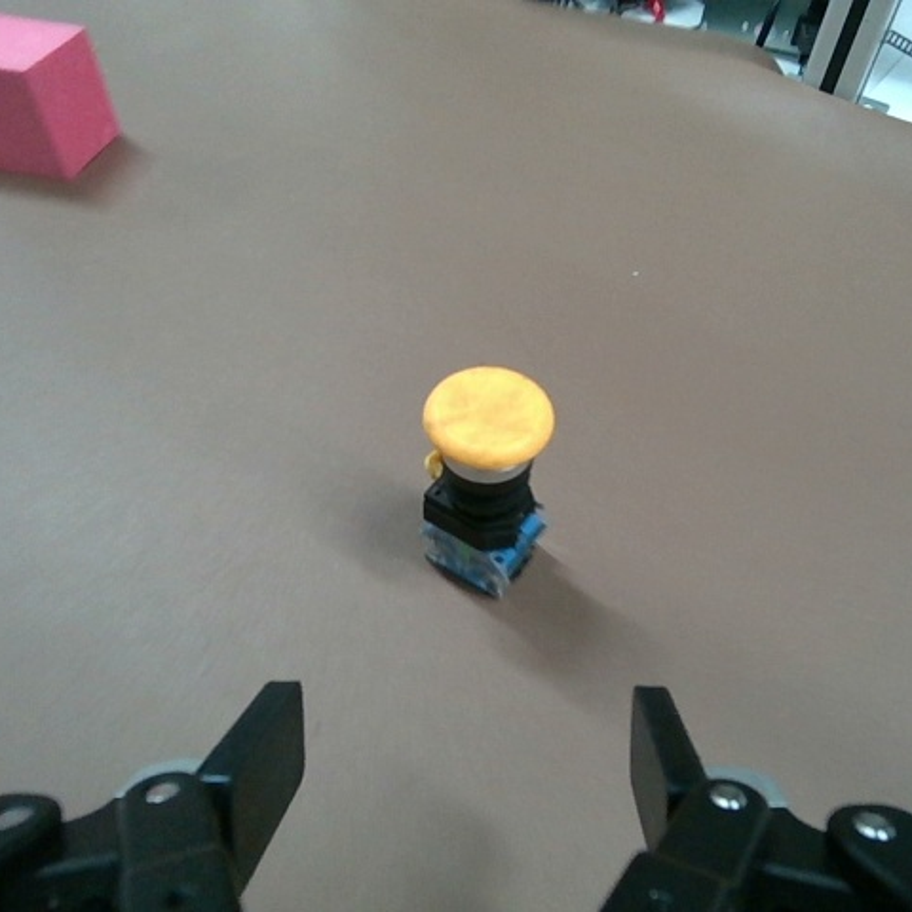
**To point the jaws dead-on at the red cube, how much should they move horizontally and vertically in the end effector's frame?**
23.8 centimeters left and 23.2 centimeters up should do it.

**Range to the red cube?**
Roughly 36.8 centimeters.

